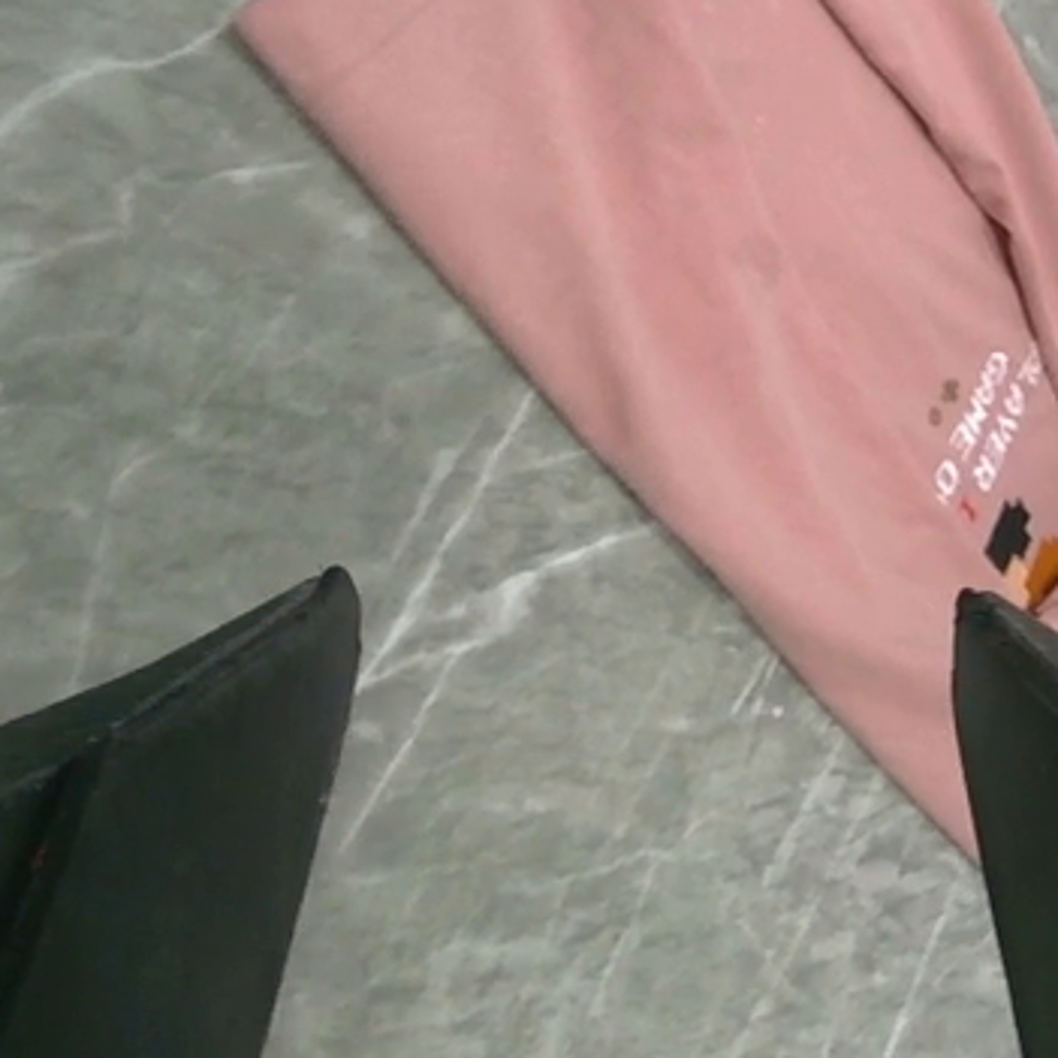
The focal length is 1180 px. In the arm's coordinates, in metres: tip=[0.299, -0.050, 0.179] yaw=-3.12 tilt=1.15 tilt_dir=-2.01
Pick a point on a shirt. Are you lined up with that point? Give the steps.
Shirt: at (733, 251)
Going straight down, the gripper lands at: (155, 580)
Gap right in the picture ≈ 0.177 m
Gap up in the picture ≈ 0.108 m
Picture right, in the arm's axes = (cos(yaw), sin(yaw)) = (cos(-3.12), sin(-3.12)) = (-1.000, -0.022)
Picture up, in the arm's axes = (-sin(yaw), cos(yaw)) = (0.022, -1.000)
Move = gap right × picture right + gap up × picture up = 0.177 × (-1.000, -0.022) + 0.108 × (0.022, -1.000) = (-0.175, -0.112) m
Goal = tip + move = (0.299, -0.050) + (-0.175, -0.112) = (0.124, -0.162) m
Distance to move = √((-0.175)² + (-0.112)²) = 0.208 m
Lined up (within 0.02 m)? 0.208 ≥ 0.02, so no
